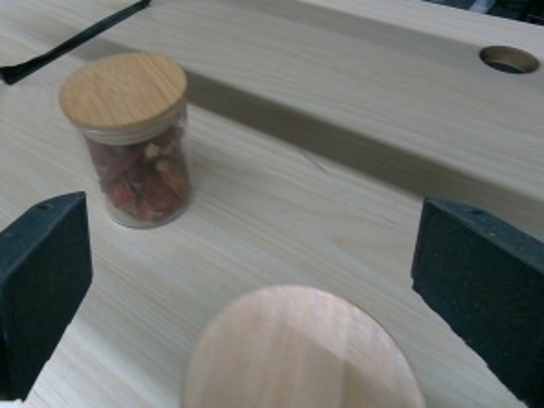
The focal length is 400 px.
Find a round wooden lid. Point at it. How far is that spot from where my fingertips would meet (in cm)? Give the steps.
Where the fingertips would meet: at (245, 210), depth ≈ 11.2 cm
Round wooden lid: at (302, 357), depth ≈ 11.7 cm
Forward = object depth − fingertip depth = 11.7 − 11.2 = 0.5 cm
Right of the fingertips ≈ 1.7 cm
Down from the fingertips ≈ 4.3 cm
Distance = √(forward² + right² + down²) = √(0.5² + 1.7² + 4.3²) = 4.7 cm
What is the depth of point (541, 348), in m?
0.060
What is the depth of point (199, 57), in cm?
39.0
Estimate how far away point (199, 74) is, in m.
0.371
